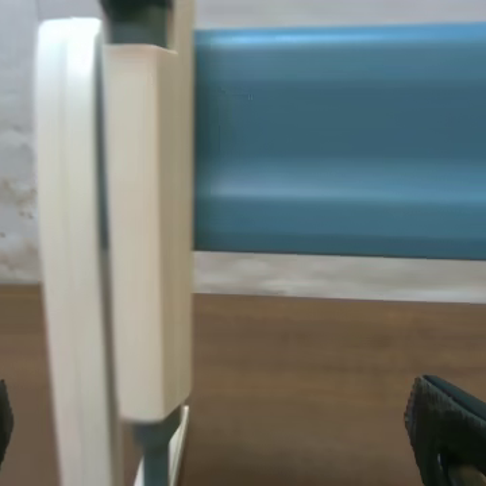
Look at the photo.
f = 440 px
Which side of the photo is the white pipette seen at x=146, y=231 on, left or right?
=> left
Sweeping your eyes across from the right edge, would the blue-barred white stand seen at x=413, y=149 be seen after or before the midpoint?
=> before
